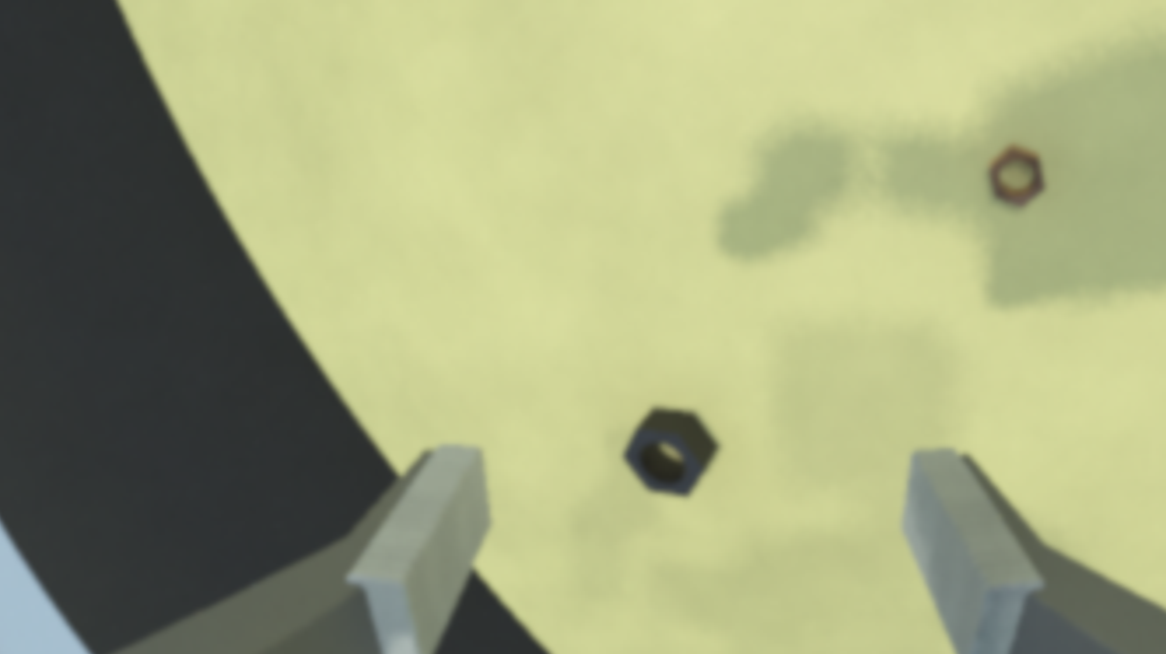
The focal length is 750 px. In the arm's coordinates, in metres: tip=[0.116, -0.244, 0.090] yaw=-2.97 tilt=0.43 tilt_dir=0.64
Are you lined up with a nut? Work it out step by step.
Nut: pixel (1006, 190)
Spot straight below the gripper: (834, 268)
Gap right in the image ≈ 0.043 m
Gap up in the image ≈ 0.030 m
Image right, in the arm's axes = (cos(yaw), sin(yaw)) = (cos(-2.97), sin(-2.97)) = (-0.985, -0.171)
Image up, in the arm's axes = (-sin(yaw), cos(yaw)) = (0.171, -0.985)
Move = gap right × image right + gap up × image up = 0.043 × (-0.985, -0.171) + 0.030 × (0.171, -0.985) = (-0.037, -0.037) m
Target = tip + move = (0.116, -0.244) + (-0.037, -0.037) = (0.079, -0.281) m
Distance to move = √((-0.037)² + (-0.037)²) = 0.052 m
Lined up (within 0.02 m)? 0.052 ≥ 0.02, so no
